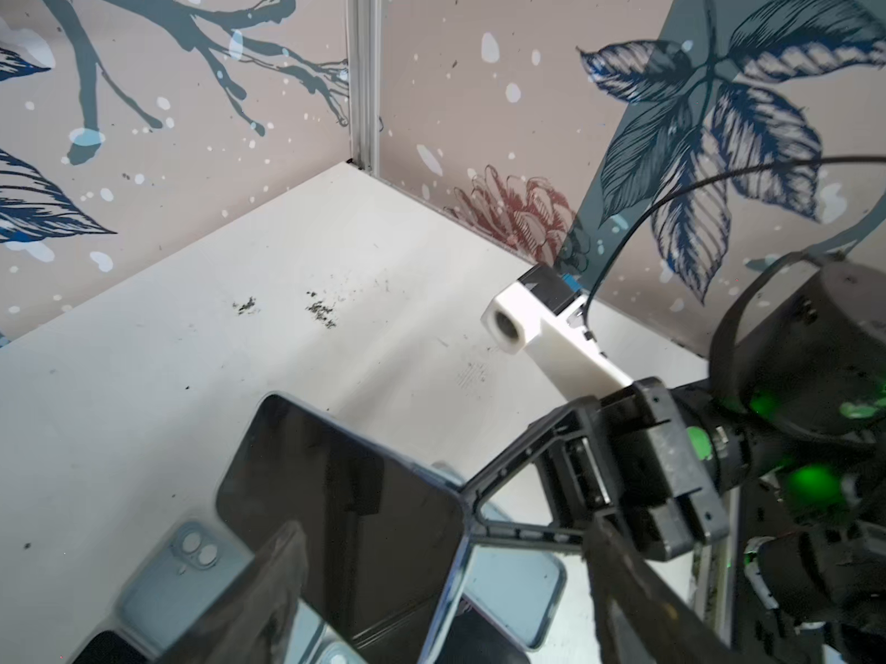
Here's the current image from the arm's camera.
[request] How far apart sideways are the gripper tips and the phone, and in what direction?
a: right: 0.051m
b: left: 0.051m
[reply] b
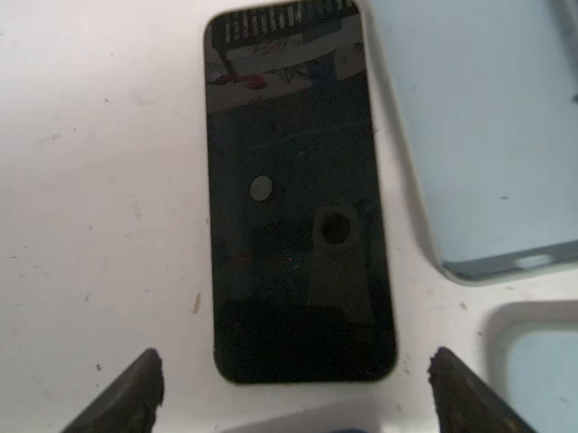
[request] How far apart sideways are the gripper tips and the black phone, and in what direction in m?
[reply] right: 0.003m
